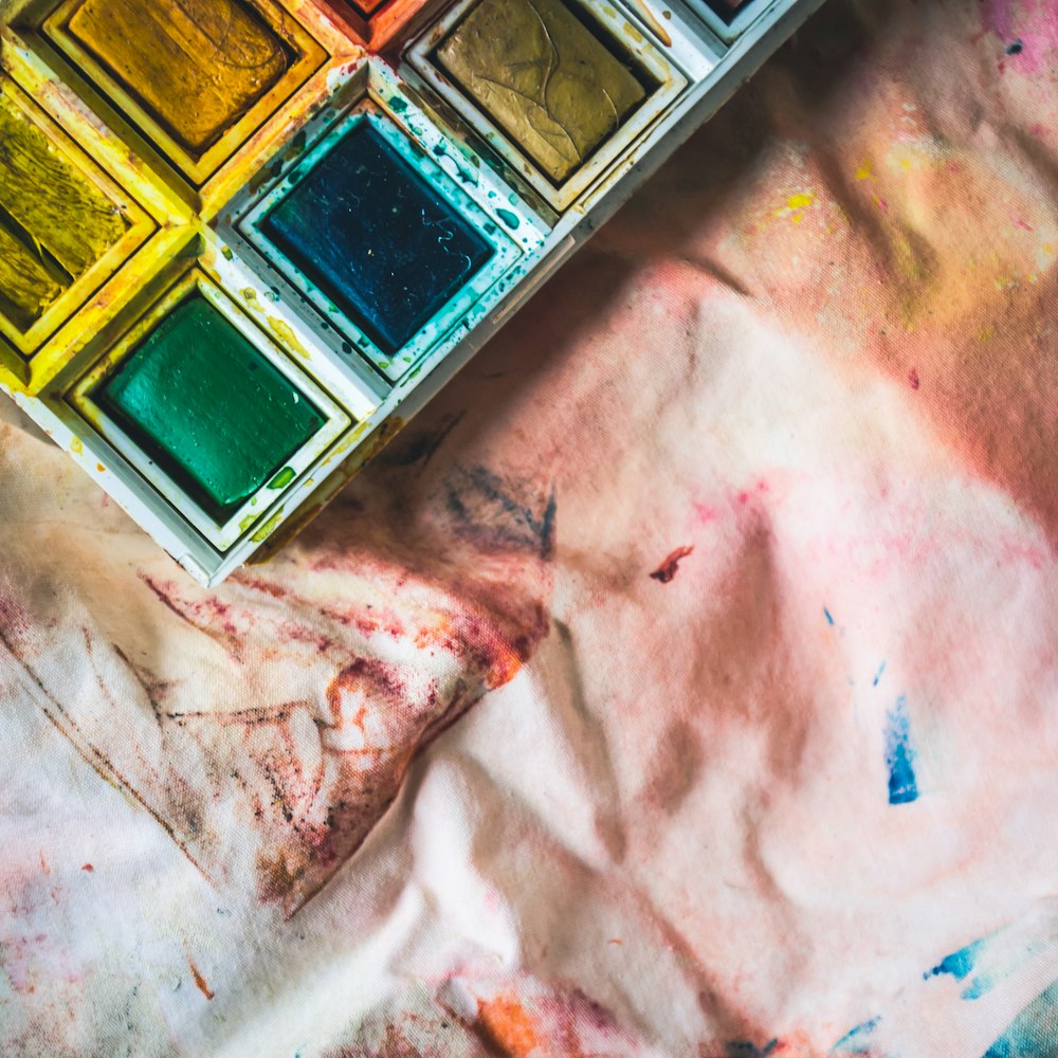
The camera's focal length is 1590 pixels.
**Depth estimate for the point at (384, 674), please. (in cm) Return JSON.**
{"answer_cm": 21.0}

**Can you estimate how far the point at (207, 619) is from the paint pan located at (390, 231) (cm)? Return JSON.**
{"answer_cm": 5.8}

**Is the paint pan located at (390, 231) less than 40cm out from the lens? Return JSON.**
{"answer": true}

